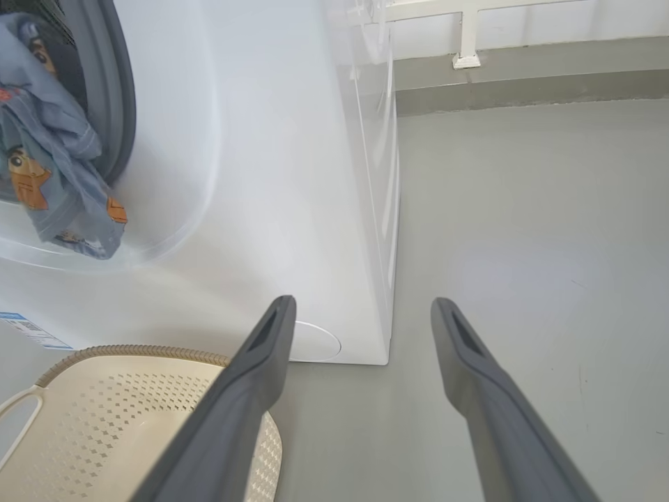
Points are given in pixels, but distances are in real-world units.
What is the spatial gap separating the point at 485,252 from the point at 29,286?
625 mm

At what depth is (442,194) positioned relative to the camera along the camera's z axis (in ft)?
2.152

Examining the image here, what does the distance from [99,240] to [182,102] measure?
135 mm

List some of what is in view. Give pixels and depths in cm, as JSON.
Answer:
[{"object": "low grey kerb", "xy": [604, 81], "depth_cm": 73.6}, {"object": "white post", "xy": [467, 42], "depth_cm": 82.5}]

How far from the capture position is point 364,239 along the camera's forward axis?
269 mm

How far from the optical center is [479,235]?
0.565 meters

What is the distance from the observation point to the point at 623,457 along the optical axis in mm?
318

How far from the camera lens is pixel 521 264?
1.664 ft

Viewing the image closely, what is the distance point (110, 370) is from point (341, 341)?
0.278m

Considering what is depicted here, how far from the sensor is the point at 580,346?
40.4cm

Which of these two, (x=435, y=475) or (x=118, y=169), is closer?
(x=118, y=169)

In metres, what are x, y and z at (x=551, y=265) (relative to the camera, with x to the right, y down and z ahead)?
(0.329, 0.023, 0.493)

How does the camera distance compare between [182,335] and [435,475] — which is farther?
[182,335]

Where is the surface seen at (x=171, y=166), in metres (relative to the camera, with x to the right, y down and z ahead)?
(-0.124, -0.065, 0.267)

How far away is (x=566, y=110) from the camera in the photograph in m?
0.767

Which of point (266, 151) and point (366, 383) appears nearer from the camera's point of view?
point (266, 151)

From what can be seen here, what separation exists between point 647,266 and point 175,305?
0.631 meters

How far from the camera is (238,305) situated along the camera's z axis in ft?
1.222
